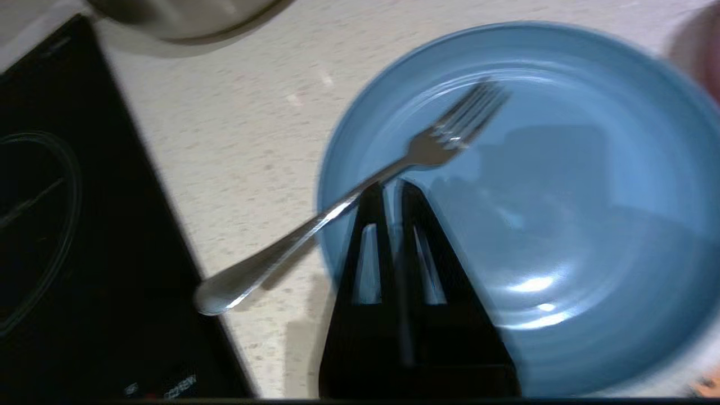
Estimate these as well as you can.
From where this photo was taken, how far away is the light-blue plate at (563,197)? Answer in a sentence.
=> From the lens, the light-blue plate at (563,197) is about 7.5 inches away.
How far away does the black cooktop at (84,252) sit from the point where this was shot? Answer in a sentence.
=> The distance from the camera to the black cooktop at (84,252) is 10.5 inches.
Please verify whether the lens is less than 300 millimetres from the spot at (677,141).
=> yep
